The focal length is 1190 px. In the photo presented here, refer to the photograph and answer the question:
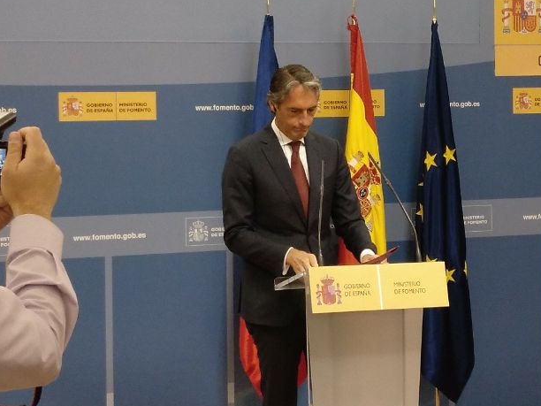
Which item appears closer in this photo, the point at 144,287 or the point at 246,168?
the point at 246,168

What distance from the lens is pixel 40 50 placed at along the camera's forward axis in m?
5.37

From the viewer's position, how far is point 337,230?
4.55 metres

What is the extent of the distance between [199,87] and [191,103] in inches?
3.5

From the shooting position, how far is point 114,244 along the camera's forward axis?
17.9 ft

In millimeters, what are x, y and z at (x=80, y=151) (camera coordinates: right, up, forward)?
(-856, 232, 5433)

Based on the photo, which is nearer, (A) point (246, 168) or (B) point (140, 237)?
(A) point (246, 168)

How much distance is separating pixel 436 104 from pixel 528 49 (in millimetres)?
649

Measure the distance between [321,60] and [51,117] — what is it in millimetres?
1286

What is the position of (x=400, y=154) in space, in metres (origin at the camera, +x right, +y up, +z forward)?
(0.63, 0.24, 5.81)

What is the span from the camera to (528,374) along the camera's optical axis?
599cm

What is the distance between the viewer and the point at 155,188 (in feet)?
18.1

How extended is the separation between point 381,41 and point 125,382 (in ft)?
6.62

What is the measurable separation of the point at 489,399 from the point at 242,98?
6.41 ft

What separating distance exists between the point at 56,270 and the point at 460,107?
14.8 feet

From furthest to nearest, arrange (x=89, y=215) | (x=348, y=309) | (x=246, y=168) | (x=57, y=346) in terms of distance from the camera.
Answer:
(x=89, y=215) > (x=246, y=168) > (x=348, y=309) > (x=57, y=346)

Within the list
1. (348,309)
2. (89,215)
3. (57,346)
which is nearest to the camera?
(57,346)

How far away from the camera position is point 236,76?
5.59 meters

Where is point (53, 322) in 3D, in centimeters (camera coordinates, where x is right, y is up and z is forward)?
(-27, -15, 153)

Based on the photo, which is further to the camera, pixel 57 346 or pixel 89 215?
pixel 89 215

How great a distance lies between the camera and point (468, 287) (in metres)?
5.77

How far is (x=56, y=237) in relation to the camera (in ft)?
5.18

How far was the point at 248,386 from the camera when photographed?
18.5 ft
